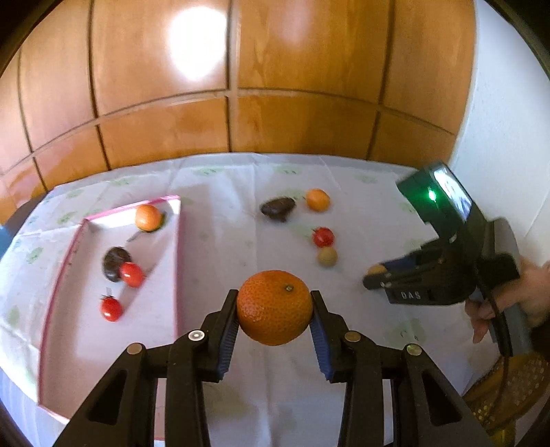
Query: Give me the depth of the point at (210, 374). Roughly is fine.
Result: 6 centimeters
Query: Seen from the camera, which is farther off, the point at (300, 309) or the point at (432, 229)?
Result: the point at (432, 229)
Query: Please tell me whether the point at (154, 85) or the point at (296, 414) is farther from the camera.
Result: the point at (154, 85)
Query: I'm trying to figure out if the point at (309, 395) or the point at (343, 200) is closer to the camera. Which?
Result: the point at (309, 395)
